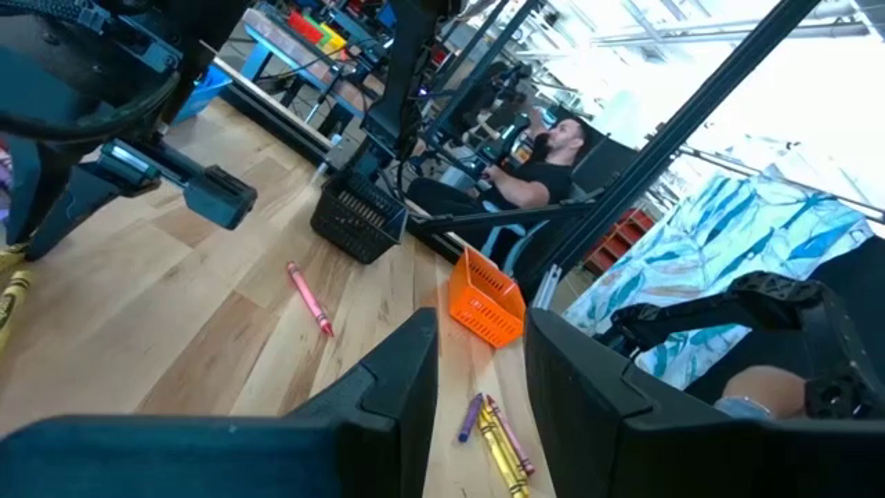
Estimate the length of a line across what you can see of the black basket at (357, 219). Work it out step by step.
Actual size: about 10.4 cm
Edges: (322, 192), (396, 243)
Apparent size = sqrt((396 - 322)^2 + (243 - 192)^2) = 90 px
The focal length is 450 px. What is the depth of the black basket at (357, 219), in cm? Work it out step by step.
Distance = focal length * actual size / apparent size = 450 * 10.4 / 90 = 52.0 cm
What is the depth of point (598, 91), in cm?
415.0
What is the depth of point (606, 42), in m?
4.09
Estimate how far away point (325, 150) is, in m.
0.76
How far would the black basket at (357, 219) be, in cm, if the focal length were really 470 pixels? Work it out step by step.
Distance = focal length * actual size / apparent size = 470 * 10.4 / 90 = 54.3 cm
